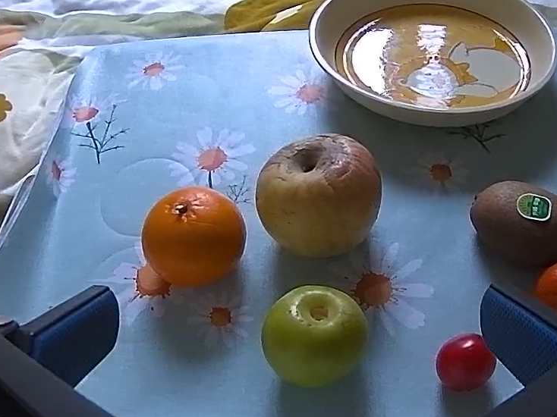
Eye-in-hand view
If a person has spotted the kiwi, is looking leftward in the picture the right advice for finding the green apple located at x=314, y=335?
Answer: Yes
A person facing the same way as the camera: which side of the kiwi is the large yellowish apple located at x=318, y=195 on for them, left or right?
Answer: Left
For a grab at the centre of this view, which way would the grab be too far relative to the cherry tomato located at x=464, y=362, left or right?
Answer: Left
If the camera were pointing due south, would the cherry tomato located at x=464, y=362 be east or west of the large yellowish apple located at x=318, y=195?
Answer: West
Sweeping a ruler's edge top-to-bottom across the picture, which object does it meet first, the cherry tomato located at x=464, y=362 or the large yellowish apple located at x=318, y=195?
Answer: The large yellowish apple
